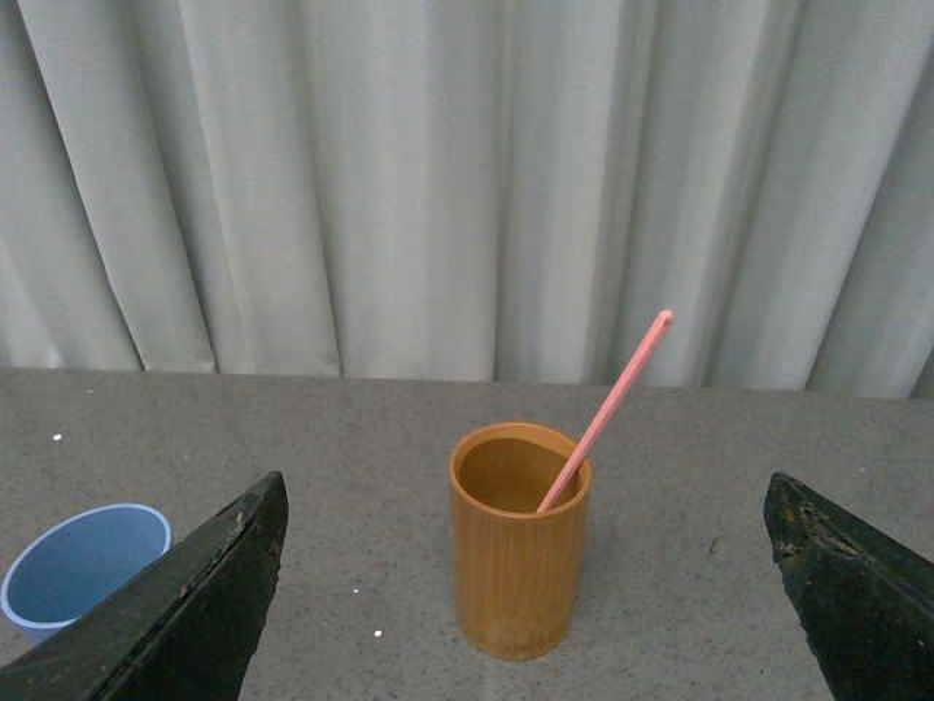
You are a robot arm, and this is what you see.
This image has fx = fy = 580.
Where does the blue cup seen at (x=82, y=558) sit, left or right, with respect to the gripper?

left

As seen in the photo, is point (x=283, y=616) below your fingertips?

yes

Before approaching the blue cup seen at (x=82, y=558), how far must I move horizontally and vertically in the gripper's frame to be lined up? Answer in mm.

left by 229 mm, then down by 195 mm

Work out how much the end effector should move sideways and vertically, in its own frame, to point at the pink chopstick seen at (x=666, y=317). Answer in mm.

right by 88 mm, then down by 55 mm

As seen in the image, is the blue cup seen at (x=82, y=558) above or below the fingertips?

below

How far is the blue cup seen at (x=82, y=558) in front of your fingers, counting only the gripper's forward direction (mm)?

150 mm

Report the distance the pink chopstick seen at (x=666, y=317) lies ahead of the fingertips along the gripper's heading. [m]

0.178 m

